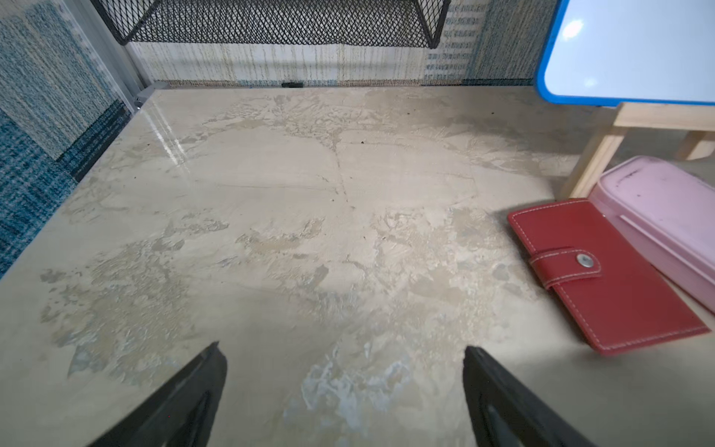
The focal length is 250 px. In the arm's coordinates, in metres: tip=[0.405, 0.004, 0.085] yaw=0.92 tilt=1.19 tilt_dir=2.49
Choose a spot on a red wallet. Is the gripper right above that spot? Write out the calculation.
Red wallet: at (629, 312)
Where the gripper would land: (348, 392)
Error right in the picture ≈ 0.180 m
Error up in the picture ≈ 0.036 m
Picture right, in the arm's axes = (cos(yaw), sin(yaw)) = (cos(0.92), sin(0.92)) = (0.606, 0.796)
Picture up, in the arm's axes = (-sin(yaw), cos(yaw)) = (-0.796, 0.606)
Move = error right × picture right + error up × picture up = 0.180 × (0.606, 0.796) + 0.036 × (-0.796, 0.606) = (0.080, 0.165) m
New position = tip + move = (0.405, 0.004) + (0.080, 0.165) = (0.485, 0.169) m
Distance to move = √(0.080² + 0.165²) = 0.183 m
Lined up (within 0.02 m)? 0.183 ≥ 0.02, so no
